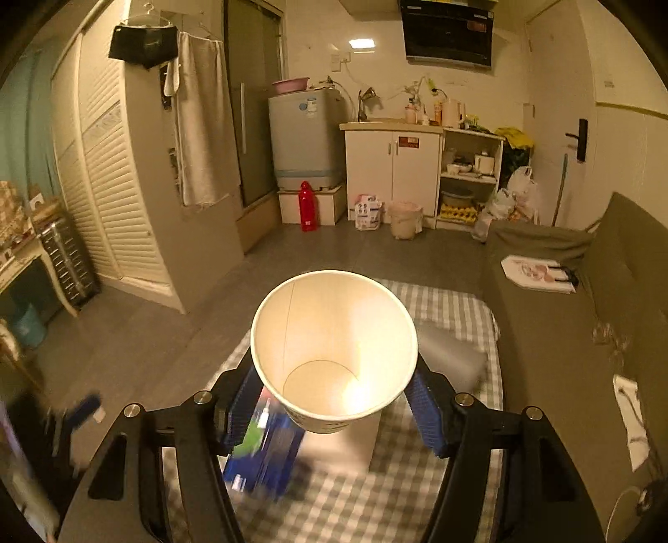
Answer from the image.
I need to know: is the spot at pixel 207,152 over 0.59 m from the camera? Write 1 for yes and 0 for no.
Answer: 1
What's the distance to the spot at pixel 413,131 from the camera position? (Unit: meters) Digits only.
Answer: 1.55
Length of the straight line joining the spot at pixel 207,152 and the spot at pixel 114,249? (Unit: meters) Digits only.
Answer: 0.96
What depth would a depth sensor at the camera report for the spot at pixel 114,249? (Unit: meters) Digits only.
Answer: 1.25
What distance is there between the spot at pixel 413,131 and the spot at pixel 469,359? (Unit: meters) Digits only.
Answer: 1.78
